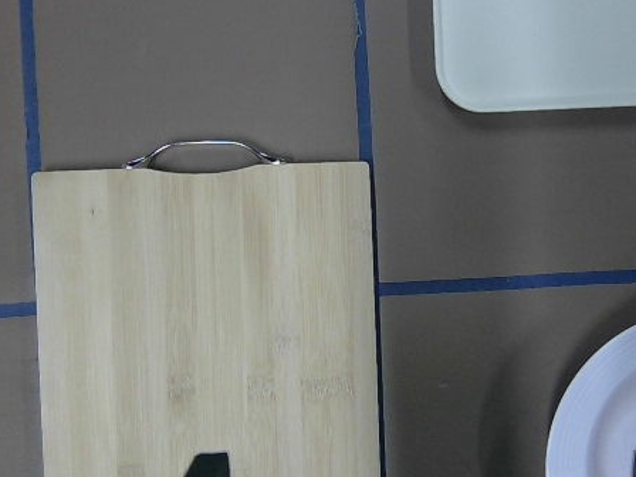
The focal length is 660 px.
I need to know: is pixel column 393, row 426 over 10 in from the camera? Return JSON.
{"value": true}
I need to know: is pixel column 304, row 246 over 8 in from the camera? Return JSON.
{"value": true}
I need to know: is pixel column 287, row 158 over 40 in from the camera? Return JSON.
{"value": false}
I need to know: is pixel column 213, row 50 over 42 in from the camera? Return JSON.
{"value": false}
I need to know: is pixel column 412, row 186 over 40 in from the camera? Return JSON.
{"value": false}
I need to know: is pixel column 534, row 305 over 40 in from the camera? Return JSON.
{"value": false}
